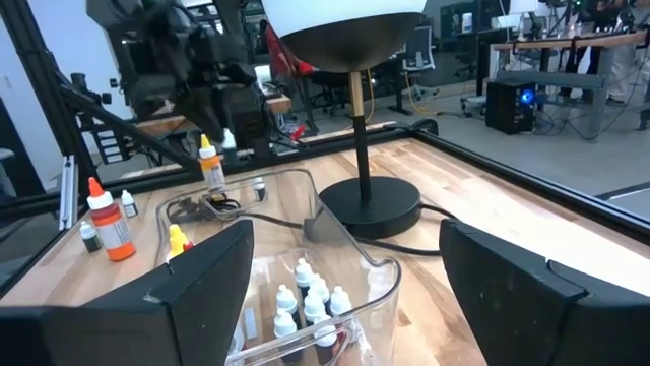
### Tell me how far it is between pixel (x=202, y=253) and pixel (x=238, y=276). Measure in mm.
14

### Could you estimate how far pixel (x=300, y=285) is from the camera in mm?
315

### Looking at this photo, what's the depth of pixel (x=202, y=253) in mm?
79

### What's the depth to pixel (x=563, y=210) in mm?
425

### Depth estimate for pixel (x=525, y=56), please. Measure in mm.
3582

### What's nearer the camera in this picture, pixel (x=238, y=276) or pixel (x=74, y=67)?
pixel (x=238, y=276)

### Would you say pixel (x=531, y=347) lies more than 40 mm from where the camera is?
Yep

